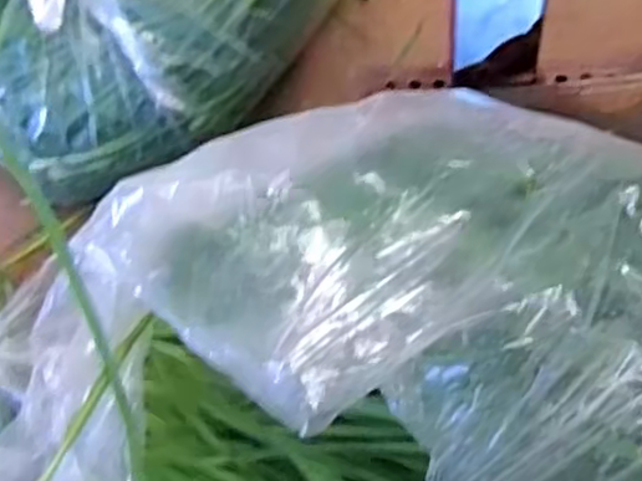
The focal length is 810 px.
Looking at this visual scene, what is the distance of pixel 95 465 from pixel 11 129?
1.461 ft

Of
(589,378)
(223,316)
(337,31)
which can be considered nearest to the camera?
(589,378)

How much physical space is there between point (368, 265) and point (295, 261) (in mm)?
37

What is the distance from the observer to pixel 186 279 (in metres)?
0.43

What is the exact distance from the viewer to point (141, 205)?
1.508 feet

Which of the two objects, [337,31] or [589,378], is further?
[337,31]

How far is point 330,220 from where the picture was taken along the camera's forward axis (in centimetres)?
41.9

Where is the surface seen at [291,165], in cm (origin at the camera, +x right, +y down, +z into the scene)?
(-1.4, -3.7, 44.1)

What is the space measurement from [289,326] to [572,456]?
0.15 metres

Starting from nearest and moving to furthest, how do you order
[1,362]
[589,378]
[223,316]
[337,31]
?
[589,378], [223,316], [1,362], [337,31]

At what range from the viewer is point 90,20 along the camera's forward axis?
813 millimetres

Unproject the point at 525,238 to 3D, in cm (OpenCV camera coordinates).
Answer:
(10.3, -0.1, 39.7)

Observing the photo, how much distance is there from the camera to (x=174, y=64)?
0.80 metres

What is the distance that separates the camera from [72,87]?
84.1cm

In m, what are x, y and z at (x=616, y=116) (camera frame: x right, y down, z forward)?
(0.232, -0.095, 0.629)

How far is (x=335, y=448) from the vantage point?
0.46m

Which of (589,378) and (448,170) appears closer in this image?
(589,378)

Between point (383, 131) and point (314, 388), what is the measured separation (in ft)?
0.52

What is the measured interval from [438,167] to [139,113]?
49.0 cm

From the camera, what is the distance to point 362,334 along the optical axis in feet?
1.27

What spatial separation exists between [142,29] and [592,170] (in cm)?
51.4

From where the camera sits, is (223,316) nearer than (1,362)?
Yes

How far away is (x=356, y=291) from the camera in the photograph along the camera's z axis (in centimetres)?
40.1
